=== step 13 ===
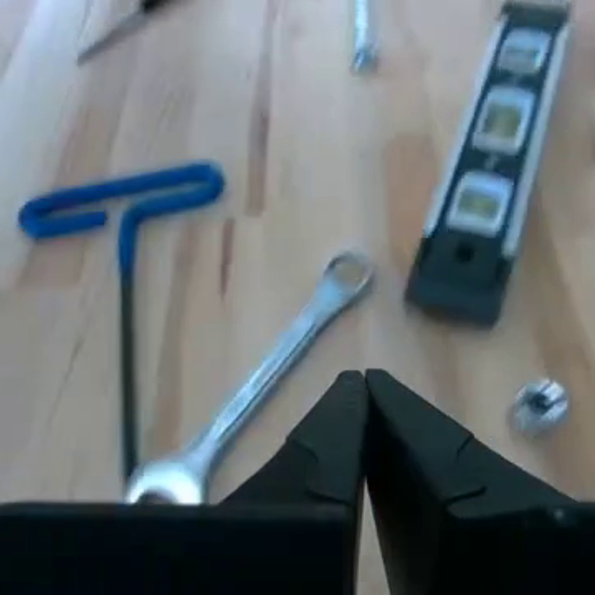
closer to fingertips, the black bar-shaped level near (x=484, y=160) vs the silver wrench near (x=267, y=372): The silver wrench
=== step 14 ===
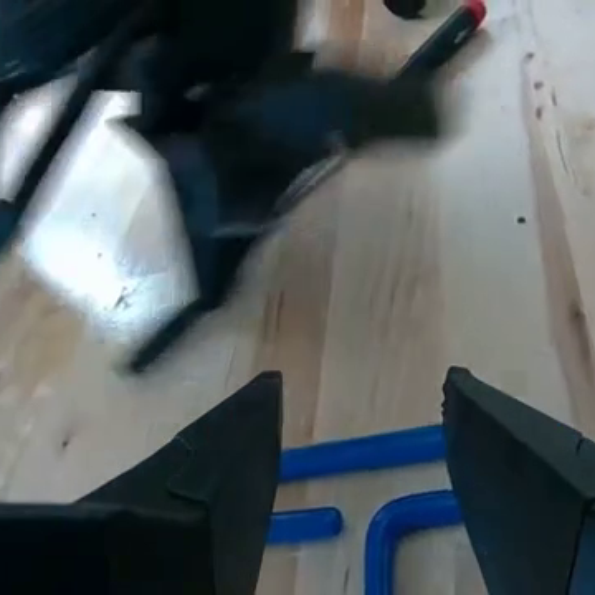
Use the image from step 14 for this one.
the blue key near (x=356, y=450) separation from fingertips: 5.7 centimetres
